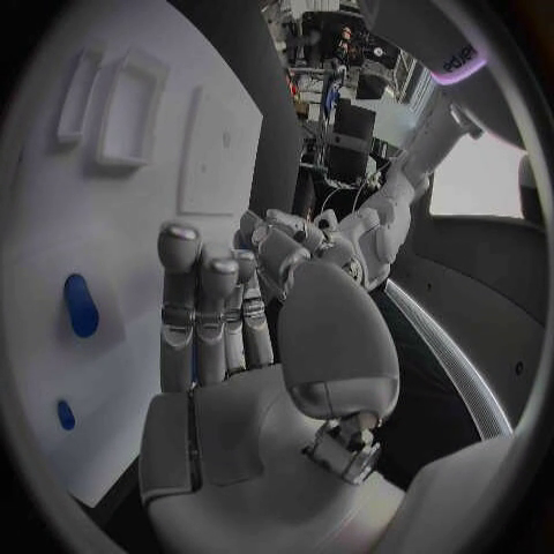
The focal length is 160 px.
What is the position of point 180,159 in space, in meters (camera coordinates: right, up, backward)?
(-0.089, 0.090, -0.119)

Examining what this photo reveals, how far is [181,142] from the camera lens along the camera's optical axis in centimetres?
11.3

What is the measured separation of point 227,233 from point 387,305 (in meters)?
3.060

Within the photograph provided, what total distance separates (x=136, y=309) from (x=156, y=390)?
9.8 centimetres

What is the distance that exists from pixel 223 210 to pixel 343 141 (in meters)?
1.161

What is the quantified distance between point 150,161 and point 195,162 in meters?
0.049

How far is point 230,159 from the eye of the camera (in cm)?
18.4

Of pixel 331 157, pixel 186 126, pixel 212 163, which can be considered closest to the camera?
pixel 186 126

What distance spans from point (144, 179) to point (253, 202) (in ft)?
0.731

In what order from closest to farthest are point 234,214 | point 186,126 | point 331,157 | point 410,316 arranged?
point 186,126
point 234,214
point 331,157
point 410,316

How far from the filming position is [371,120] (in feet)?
2.495

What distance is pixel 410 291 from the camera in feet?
7.155

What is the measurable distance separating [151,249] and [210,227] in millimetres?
82

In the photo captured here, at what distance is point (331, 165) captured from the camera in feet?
3.559

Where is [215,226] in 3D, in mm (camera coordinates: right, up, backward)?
(-77, 53, -197)

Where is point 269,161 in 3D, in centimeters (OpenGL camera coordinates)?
(-0.7, 21.1, -31.9)

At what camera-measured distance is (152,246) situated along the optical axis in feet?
0.389

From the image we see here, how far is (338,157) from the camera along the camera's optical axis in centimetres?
100.2

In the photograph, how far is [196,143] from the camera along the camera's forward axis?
125mm

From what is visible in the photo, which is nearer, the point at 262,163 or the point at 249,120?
the point at 249,120

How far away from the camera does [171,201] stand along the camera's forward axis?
125 mm

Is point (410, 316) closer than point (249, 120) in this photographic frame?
No

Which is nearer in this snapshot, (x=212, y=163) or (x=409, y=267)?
(x=212, y=163)
